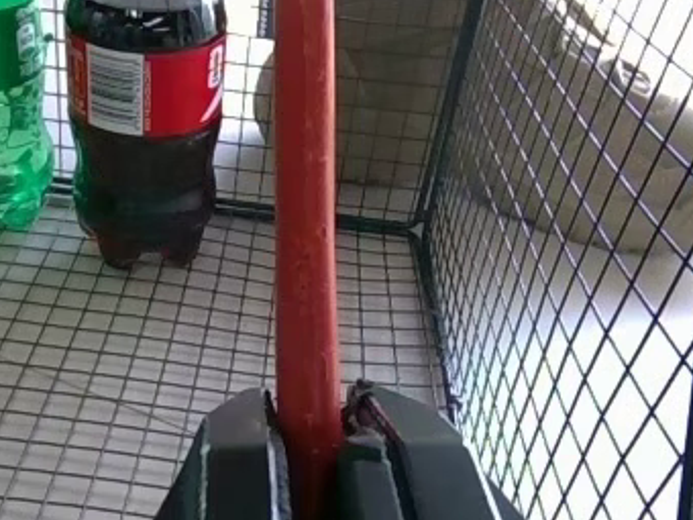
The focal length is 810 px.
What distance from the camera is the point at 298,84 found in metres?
0.089

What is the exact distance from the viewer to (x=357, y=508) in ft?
0.233

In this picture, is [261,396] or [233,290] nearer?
[261,396]

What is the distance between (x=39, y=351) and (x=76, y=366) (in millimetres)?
16

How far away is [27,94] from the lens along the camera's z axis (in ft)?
1.020

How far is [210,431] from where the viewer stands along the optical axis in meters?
0.081

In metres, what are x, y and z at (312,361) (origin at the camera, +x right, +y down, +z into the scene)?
(-0.003, 0.010, 0.082)

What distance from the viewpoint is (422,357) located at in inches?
12.80

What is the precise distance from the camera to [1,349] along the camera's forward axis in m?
0.284

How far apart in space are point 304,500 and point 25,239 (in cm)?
29.8

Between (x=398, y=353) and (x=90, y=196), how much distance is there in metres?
0.136

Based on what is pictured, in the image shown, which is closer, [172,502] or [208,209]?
[172,502]

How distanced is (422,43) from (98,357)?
19.7 centimetres

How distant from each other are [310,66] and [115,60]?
0.210 meters

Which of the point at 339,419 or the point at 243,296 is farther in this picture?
the point at 243,296

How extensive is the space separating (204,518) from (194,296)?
271 millimetres

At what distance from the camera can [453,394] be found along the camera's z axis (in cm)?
30.5

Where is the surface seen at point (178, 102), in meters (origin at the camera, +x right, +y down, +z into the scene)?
(-0.061, -0.057, 0.291)

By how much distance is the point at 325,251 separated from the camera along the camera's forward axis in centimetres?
8.4

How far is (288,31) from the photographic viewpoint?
0.301 feet

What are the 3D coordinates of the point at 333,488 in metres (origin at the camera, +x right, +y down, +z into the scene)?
(-0.001, 0.023, 0.082)
